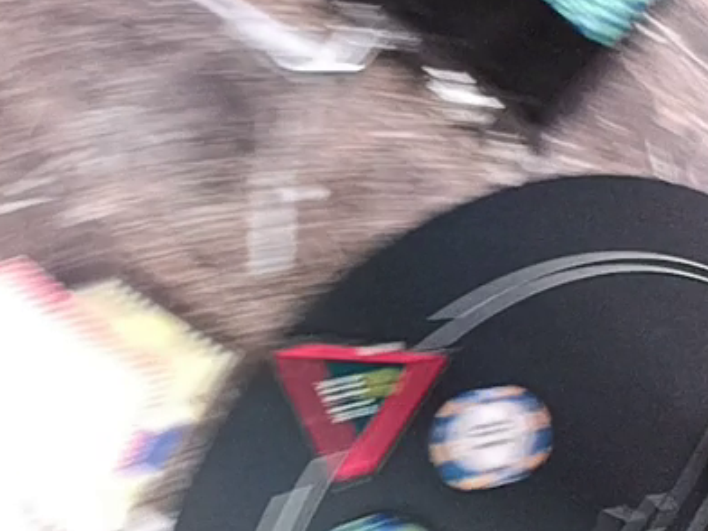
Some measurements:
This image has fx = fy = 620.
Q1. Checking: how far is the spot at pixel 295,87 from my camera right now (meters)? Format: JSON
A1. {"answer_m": 0.304}

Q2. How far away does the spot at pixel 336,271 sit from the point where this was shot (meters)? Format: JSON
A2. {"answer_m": 0.278}

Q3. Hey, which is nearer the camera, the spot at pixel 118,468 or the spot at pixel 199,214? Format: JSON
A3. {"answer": "spot at pixel 118,468"}

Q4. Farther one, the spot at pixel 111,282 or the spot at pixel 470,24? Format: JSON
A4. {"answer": "spot at pixel 470,24"}

